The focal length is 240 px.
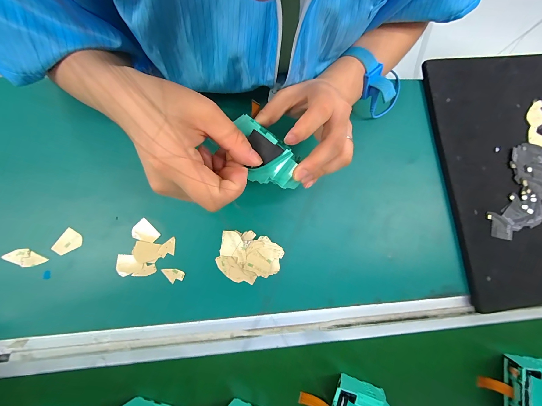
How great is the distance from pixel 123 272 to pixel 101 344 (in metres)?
0.079

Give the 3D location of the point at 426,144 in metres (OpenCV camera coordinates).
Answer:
(0.215, -0.081, 0.330)

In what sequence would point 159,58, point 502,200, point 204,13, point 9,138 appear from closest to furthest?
1. point 204,13
2. point 159,58
3. point 9,138
4. point 502,200

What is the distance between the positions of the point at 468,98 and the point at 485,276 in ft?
0.790

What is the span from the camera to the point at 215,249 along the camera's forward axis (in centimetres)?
28.7

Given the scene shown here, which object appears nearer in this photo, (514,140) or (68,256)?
(68,256)

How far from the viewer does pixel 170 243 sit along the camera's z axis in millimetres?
282

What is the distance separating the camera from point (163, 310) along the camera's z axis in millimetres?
271

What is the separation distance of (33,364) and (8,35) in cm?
31.1

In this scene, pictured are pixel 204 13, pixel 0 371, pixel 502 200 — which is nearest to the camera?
pixel 204 13

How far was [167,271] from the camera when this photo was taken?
10.95 inches

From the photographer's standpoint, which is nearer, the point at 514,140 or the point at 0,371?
the point at 0,371

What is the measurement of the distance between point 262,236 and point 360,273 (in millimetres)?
131

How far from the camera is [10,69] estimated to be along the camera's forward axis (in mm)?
204

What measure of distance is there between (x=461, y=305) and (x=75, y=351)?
455 millimetres

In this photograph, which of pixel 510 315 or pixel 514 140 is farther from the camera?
pixel 514 140

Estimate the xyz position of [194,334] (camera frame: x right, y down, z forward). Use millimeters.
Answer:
(-86, 149, 271)

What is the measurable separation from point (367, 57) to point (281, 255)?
24.6cm

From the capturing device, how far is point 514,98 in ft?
1.129

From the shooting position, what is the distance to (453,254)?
312 mm

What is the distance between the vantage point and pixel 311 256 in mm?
297

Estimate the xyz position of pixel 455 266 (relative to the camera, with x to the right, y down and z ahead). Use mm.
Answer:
(239, 83, 311)

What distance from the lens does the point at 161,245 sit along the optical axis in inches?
11.07
